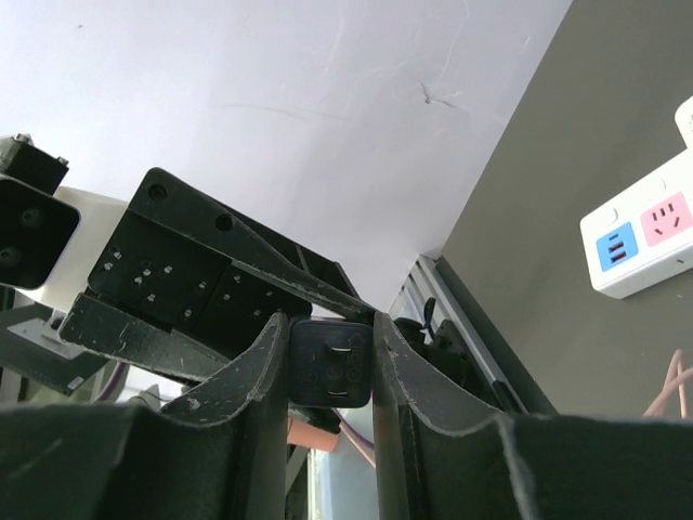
how far away is pixel [375, 334] from the camera in this shot
Answer in centimeters. Leave out the unit.
12.4
what is distance of pixel [403, 388] to the camera
Answer in centimeters. Leave out the unit.
8.4
From the camera's point of view, which is nearer: pixel [650, 309] or pixel [400, 269]?
pixel [650, 309]
At what distance from the camera does pixel [293, 78] appear in centimeters? Leave out the unit.
67.0
depth of pixel [219, 173]
Answer in centimeters. Leave out the unit.
72.7
Give me the range from the camera to pixel [415, 222]. Answer in centimeters. Leave out the unit.
78.7
Tell me how far it is between pixel [650, 309] and pixel [219, 173]. Answer in centimeters. Leave out the unit.
63.4
